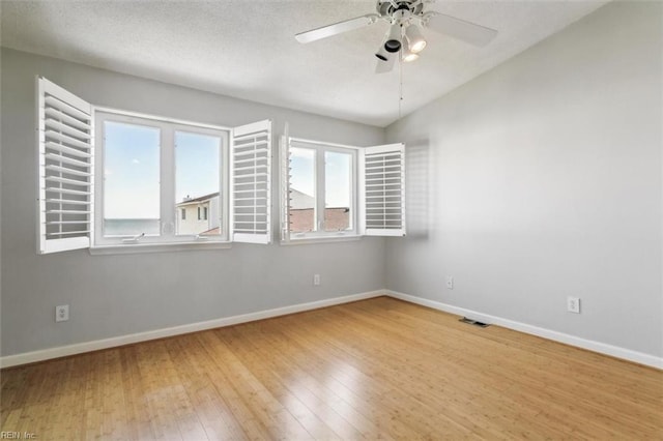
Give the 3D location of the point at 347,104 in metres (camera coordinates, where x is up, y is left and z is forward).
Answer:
(1.39, -0.19, 3.92)

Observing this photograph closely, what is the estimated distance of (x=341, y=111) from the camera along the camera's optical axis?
4.09m

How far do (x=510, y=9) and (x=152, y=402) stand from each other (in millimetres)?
3864

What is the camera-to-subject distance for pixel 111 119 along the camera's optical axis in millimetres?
2902

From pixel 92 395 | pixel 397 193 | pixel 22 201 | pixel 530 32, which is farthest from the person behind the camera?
pixel 397 193

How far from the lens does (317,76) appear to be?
3.27 meters

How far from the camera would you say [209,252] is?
3336 millimetres

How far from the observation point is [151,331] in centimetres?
302

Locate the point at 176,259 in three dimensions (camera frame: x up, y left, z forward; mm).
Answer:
(-374, 1492, 3156)

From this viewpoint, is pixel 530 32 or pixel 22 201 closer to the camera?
pixel 22 201

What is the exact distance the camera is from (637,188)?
256 cm

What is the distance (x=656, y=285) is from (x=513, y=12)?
7.89 ft

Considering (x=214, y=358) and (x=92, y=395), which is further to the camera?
(x=214, y=358)

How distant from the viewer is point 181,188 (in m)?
3.25

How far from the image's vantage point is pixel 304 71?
3.17 metres

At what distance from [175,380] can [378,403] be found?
142 cm

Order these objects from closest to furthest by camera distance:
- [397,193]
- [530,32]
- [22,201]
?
[22,201] → [530,32] → [397,193]

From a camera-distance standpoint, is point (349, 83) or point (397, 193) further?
point (397, 193)

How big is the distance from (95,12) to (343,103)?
7.90 ft

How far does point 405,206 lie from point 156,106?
9.87ft

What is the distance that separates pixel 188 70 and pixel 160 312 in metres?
2.22

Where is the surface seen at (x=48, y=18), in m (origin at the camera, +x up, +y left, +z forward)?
(1.36, 1.91, 2.21)

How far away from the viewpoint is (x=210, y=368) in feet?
8.20
